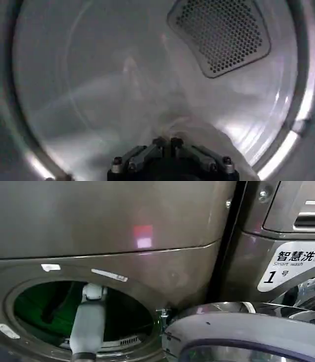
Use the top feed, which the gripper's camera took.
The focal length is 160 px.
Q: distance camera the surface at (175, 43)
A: 0.192 m
